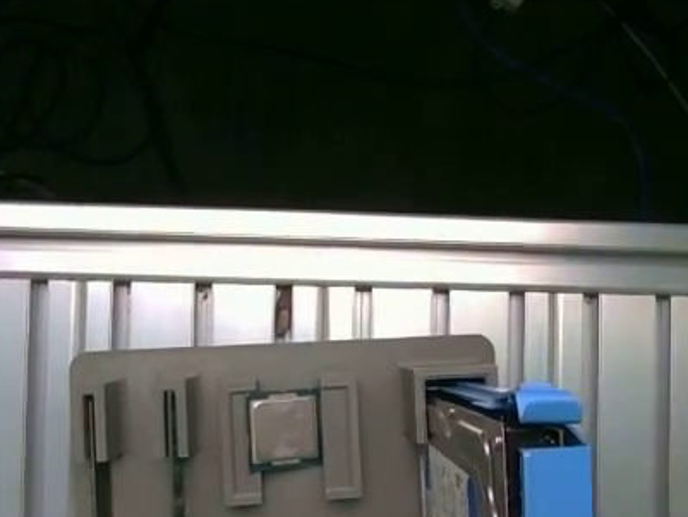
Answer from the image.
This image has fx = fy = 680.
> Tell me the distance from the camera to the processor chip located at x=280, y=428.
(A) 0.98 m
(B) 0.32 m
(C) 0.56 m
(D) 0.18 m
(B)
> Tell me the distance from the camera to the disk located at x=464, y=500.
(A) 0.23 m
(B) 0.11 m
(A)
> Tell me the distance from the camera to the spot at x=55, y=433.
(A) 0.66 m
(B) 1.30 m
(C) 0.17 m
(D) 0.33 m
(D)
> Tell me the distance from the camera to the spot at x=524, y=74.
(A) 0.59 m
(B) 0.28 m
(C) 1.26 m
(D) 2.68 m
(C)
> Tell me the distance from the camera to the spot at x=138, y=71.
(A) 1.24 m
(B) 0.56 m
(A)
